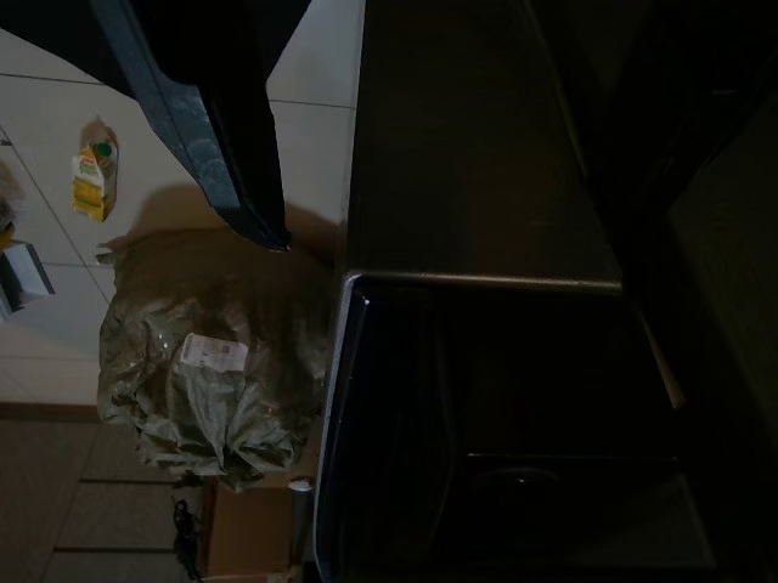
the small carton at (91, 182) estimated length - 209 millimetres.
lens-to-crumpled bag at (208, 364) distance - 951 millimetres.
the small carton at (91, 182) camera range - 965 millimetres.
